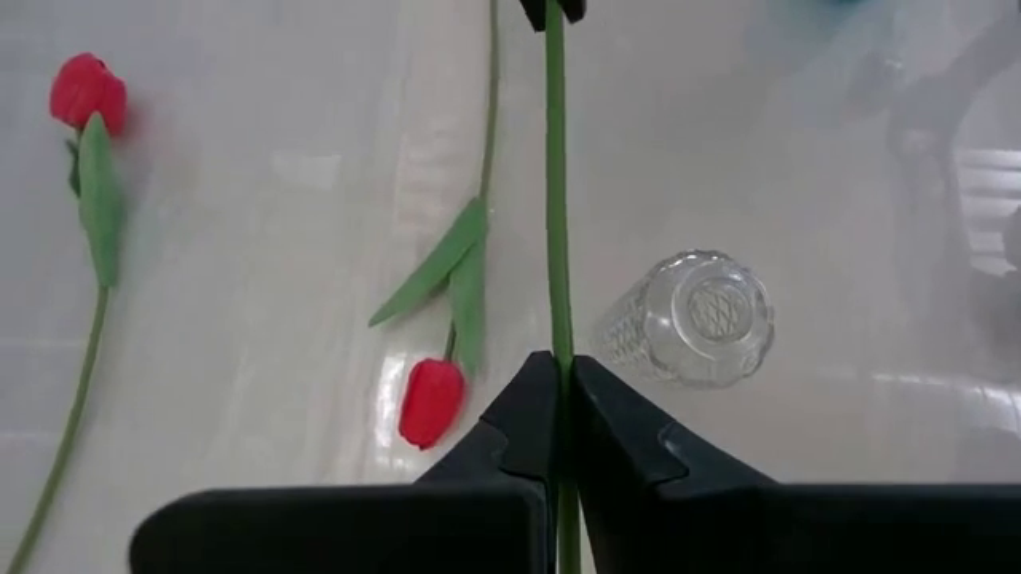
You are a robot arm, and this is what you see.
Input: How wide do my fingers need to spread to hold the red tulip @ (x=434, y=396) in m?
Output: Approximately 0.029 m
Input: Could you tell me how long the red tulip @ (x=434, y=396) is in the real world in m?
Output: Approximately 0.047 m
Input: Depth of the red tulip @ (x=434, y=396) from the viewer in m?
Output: Approximately 0.274 m
